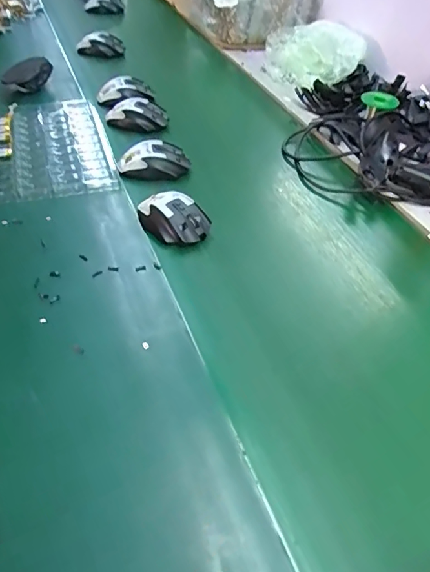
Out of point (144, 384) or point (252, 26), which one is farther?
point (252, 26)

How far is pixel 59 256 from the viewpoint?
579 mm

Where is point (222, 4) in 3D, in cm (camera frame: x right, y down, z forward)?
(1.8, -70.8, 114.9)

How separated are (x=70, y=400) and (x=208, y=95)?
1.211m

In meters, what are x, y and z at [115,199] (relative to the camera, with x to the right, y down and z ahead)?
(-0.151, -0.131, 0.688)

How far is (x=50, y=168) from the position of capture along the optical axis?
0.719 metres

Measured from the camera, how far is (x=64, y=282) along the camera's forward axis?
555 mm

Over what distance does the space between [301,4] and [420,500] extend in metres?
1.207

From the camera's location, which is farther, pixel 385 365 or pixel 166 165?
pixel 385 365

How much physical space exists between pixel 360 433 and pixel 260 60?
0.913 metres

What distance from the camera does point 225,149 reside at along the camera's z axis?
0.950 meters

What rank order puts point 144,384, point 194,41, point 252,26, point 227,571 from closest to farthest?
point 227,571 → point 144,384 → point 252,26 → point 194,41

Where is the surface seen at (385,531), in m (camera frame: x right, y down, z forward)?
(0.319, 0.463, 0.872)

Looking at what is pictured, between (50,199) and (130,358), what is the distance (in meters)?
0.312

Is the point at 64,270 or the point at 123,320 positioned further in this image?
the point at 64,270

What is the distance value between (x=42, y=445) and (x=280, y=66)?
101.3cm

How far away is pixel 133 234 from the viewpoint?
62.4 centimetres

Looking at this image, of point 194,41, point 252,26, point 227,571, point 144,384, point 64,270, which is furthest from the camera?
point 194,41

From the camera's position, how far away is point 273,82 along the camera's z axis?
108.0 centimetres

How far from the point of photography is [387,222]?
0.761 meters

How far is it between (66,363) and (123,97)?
61.7 centimetres

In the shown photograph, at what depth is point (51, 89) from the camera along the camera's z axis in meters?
0.944

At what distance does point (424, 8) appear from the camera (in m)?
1.178
